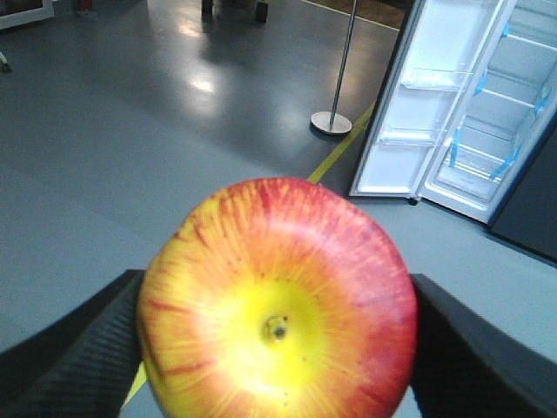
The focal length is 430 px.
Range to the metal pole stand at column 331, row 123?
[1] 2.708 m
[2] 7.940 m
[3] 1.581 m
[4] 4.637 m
1
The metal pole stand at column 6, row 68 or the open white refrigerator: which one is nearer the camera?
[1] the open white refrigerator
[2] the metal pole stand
1
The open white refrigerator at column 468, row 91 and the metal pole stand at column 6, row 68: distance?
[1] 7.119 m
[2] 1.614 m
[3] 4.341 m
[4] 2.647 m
4
